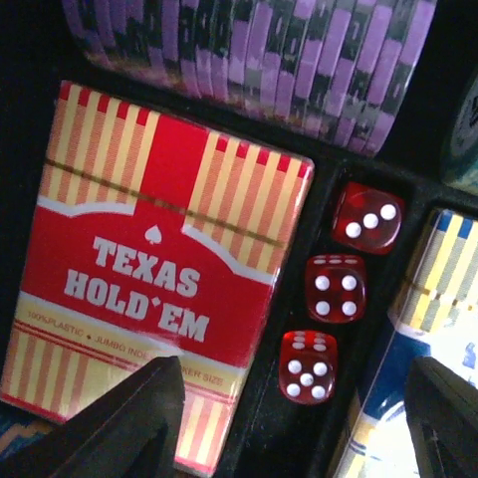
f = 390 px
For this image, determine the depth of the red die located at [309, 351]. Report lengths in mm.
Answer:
The camera is 107 millimeters from the red die located at [309, 351].
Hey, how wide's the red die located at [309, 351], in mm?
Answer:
My estimate is 15 millimeters.
